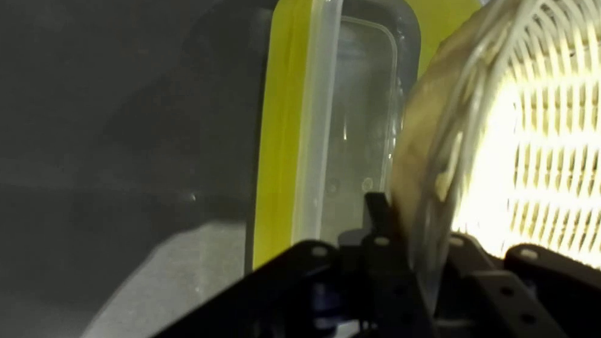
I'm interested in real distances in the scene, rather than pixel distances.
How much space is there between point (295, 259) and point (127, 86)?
12.8cm

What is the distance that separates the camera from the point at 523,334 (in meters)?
0.08

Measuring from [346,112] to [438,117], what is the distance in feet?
0.47

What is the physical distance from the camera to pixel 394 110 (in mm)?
271

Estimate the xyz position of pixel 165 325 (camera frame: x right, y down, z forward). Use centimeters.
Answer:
(-7.0, 8.1, 23.2)

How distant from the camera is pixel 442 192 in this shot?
113 millimetres

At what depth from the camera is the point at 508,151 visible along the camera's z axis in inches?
8.18

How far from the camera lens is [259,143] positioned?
238mm

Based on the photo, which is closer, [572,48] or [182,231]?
[572,48]

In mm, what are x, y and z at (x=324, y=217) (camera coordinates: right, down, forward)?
(14, 29, 263)

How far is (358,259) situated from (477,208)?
0.352 ft

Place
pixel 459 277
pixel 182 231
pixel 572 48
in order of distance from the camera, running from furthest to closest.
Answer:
pixel 182 231 → pixel 572 48 → pixel 459 277

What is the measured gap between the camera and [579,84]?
0.18 meters

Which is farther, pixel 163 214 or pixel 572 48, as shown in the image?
pixel 163 214

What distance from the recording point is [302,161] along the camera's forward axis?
0.587 feet

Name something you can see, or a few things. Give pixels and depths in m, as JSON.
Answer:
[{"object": "pale basket", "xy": [569, 124], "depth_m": 0.192}]

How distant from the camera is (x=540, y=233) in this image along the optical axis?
207 mm

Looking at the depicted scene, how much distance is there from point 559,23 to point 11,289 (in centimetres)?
25.2
